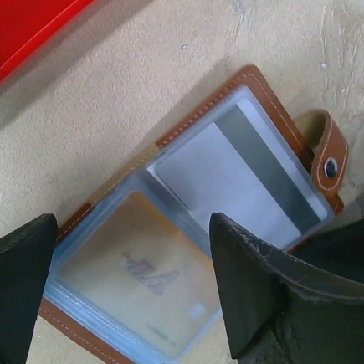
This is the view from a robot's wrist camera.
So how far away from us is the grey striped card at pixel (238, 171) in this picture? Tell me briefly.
0.162 m or so.
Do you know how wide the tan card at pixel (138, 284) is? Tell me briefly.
Close to 0.056 m.
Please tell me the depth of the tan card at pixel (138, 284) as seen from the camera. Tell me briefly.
0.166 m, roughly.
